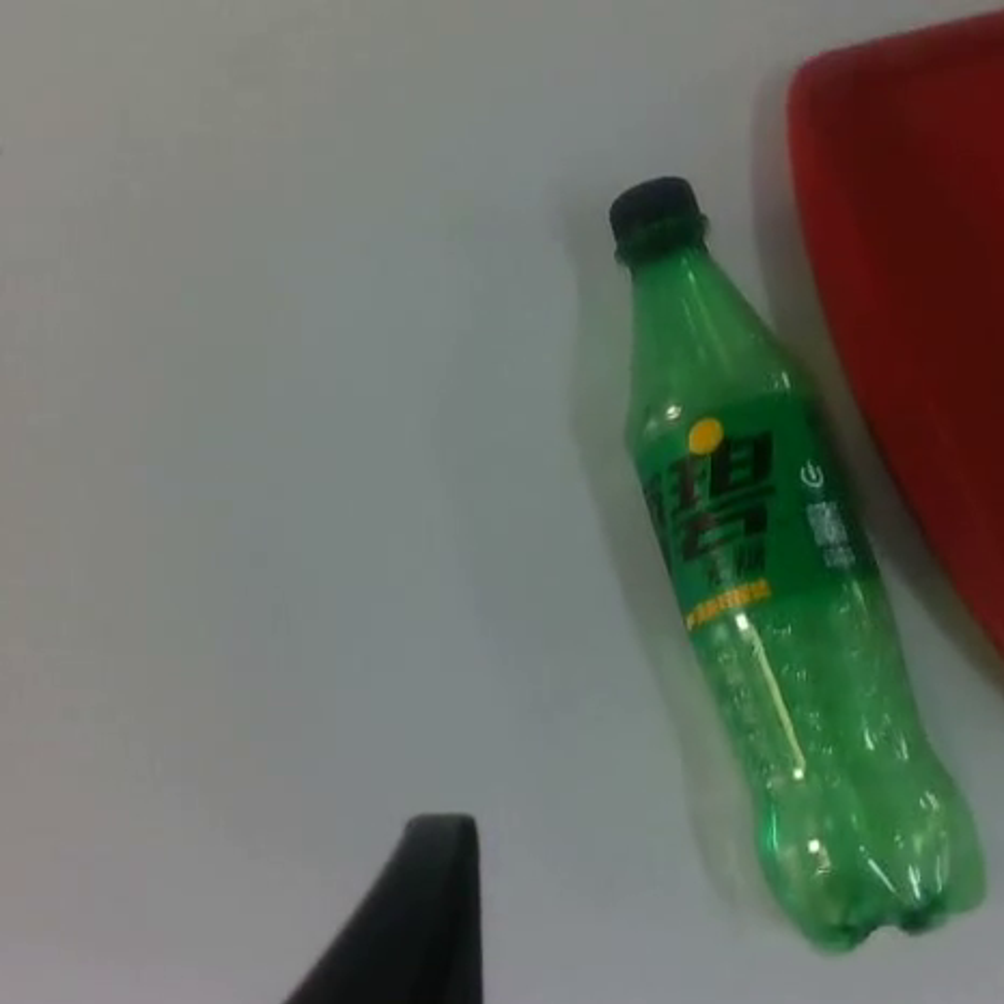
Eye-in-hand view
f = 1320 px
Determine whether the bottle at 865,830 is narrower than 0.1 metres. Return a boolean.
True
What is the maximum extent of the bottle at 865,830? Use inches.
9.5 inches
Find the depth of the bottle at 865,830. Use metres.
0.369 metres
